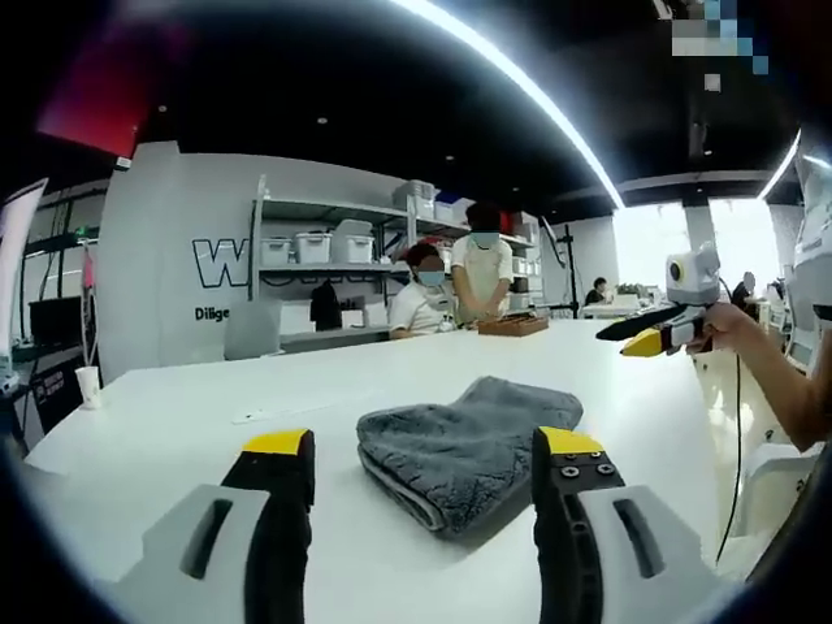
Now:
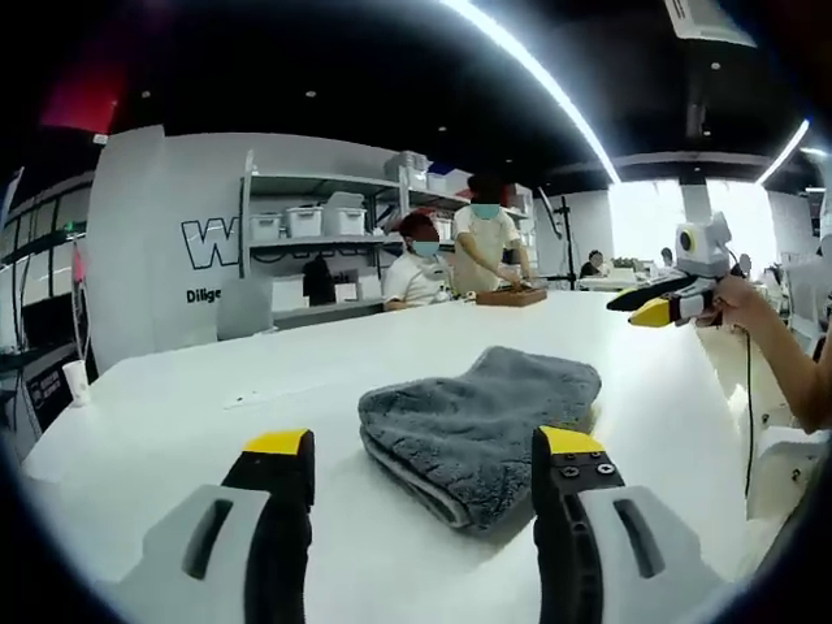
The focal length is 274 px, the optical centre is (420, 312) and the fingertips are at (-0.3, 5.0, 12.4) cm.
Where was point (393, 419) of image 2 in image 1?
[387, 438]
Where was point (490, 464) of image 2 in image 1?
[464, 476]
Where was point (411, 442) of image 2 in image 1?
[399, 457]
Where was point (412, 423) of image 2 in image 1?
[403, 442]
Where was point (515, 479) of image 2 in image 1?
[484, 490]
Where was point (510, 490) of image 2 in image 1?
[478, 499]
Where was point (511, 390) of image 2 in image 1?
[495, 416]
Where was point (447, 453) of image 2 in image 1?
[429, 466]
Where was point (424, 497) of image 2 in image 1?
[408, 504]
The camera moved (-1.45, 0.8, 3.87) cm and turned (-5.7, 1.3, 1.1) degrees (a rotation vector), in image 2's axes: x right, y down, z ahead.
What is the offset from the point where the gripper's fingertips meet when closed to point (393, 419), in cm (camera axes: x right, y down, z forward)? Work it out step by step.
Same point in image 1: (387, 438)
Lens distortion: too large to triangulate
Estimated depth ≈ 23.4 cm
Right of the camera ≈ -2.4 cm
Down from the camera ≈ 9.6 cm
From the fingertips = (right, down, depth) − fingertips = (-2.4, 9.6, 23.4) − (-0.3, 5.0, 12.4) = (-2.1, 4.6, 11.0) cm
If I closed now, would that point be between the fingertips? no
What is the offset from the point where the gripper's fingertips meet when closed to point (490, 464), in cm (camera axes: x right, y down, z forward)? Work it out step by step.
Same point in image 1: (464, 476)
Lens distortion: too large to triangulate
Estimated depth ≈ 15.6 cm
Right of the camera ≈ 4.6 cm
Down from the camera ≈ 10.0 cm
From the fingertips = (right, down, depth) − fingertips = (4.6, 10.0, 15.6) − (-0.3, 5.0, 12.4) = (4.9, 5.0, 3.2) cm
If I closed now, would that point be between the fingertips? no
